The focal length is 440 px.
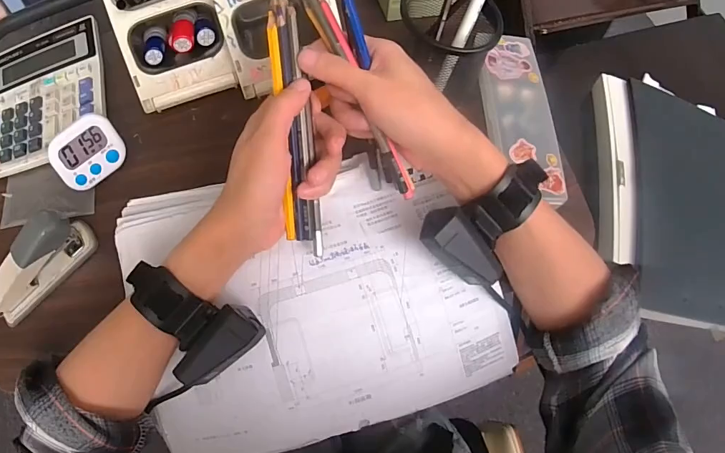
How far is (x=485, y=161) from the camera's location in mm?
295

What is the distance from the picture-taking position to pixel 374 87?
0.924 feet

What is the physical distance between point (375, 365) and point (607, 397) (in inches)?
7.29

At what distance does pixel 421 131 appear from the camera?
0.940 ft

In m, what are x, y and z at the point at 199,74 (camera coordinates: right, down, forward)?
(-0.145, -0.137, 0.361)

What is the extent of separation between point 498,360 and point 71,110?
452mm

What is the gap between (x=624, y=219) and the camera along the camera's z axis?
449 mm

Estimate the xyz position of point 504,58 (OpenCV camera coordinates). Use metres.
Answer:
(0.147, -0.157, 0.396)

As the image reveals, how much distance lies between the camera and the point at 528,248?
1.007 feet

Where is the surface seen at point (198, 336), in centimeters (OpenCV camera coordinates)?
(-10.9, 7.8, 28.0)

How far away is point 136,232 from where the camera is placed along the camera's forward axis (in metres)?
0.319

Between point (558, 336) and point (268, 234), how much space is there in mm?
232

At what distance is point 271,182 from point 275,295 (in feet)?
0.308

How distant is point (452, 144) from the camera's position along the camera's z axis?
0.950ft

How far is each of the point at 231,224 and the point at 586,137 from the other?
514 millimetres

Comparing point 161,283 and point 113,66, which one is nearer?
point 161,283

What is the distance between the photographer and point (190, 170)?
36.3 centimetres

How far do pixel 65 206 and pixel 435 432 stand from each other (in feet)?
1.605

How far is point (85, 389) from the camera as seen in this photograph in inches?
9.46
